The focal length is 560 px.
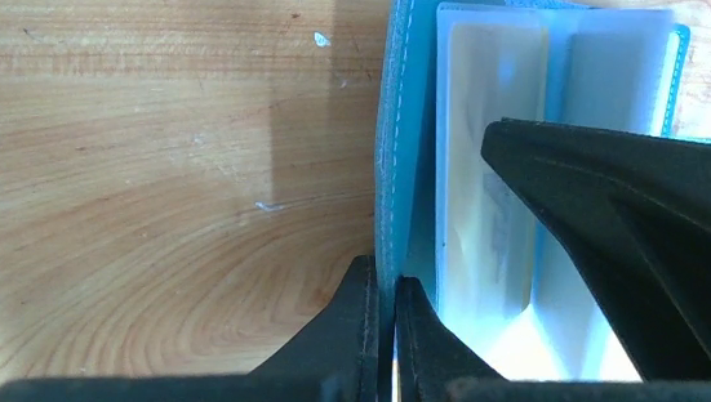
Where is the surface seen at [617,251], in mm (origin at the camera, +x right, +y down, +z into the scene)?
(48, 9, 98)

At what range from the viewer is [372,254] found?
5.98 inches

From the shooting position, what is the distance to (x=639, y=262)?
9.4 cm

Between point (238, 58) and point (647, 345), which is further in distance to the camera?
point (238, 58)

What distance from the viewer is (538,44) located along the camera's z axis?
14.0 cm

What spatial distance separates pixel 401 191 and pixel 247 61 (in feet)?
0.141

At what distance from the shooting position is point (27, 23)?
0.324ft

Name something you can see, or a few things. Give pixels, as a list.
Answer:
- clear sleeves (612, 57)

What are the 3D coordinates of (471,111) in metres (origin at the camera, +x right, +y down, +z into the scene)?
(0.025, -0.019, 0.119)

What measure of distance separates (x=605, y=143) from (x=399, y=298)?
0.179ft

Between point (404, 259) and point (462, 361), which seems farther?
point (404, 259)

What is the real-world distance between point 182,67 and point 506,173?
68 millimetres

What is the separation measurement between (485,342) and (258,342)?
0.060 meters

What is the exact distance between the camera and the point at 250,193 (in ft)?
0.422

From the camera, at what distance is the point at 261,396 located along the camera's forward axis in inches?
1.37

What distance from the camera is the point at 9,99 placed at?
0.100 meters

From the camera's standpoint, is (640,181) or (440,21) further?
(440,21)

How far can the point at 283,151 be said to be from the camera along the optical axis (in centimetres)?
13.0
